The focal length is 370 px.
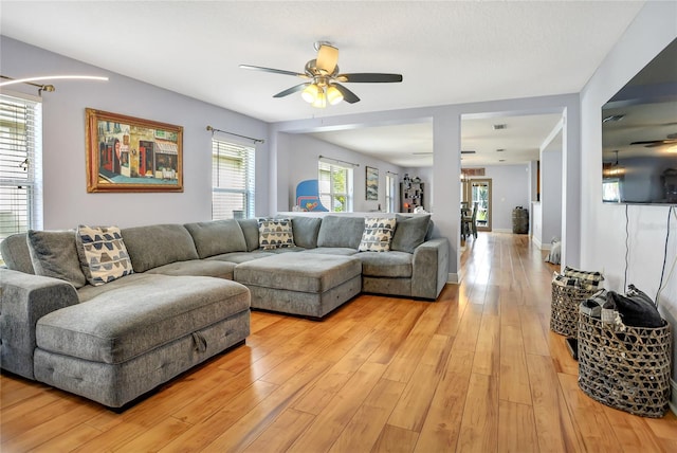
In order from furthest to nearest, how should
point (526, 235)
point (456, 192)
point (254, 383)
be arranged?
1. point (526, 235)
2. point (456, 192)
3. point (254, 383)

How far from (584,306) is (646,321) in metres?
0.30

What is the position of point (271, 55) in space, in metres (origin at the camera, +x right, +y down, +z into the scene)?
(-0.58, -1.47, 3.22)

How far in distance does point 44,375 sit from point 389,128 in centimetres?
563

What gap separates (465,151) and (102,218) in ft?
24.8

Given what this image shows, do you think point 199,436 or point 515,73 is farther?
point 515,73

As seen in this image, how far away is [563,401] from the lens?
1.97 meters

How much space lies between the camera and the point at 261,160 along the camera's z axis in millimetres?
5820

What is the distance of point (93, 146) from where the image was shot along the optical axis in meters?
3.44

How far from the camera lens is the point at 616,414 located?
1.84 meters

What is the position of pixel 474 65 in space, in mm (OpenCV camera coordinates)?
(1239, -1471, 3416)

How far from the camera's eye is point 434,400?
6.50 feet

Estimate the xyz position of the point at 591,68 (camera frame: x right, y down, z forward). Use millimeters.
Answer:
(2332, -1456, 3449)

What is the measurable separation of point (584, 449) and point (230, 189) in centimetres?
466

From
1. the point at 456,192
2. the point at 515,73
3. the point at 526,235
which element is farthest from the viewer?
the point at 526,235

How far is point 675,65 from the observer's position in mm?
1754

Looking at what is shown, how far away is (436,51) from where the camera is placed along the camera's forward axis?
3.10 metres

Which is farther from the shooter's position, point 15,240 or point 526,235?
point 526,235

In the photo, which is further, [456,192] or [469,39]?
[456,192]

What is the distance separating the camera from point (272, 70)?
9.22ft

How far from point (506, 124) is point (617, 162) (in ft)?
12.6

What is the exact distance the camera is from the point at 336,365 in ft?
7.87

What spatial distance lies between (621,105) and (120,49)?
375 centimetres
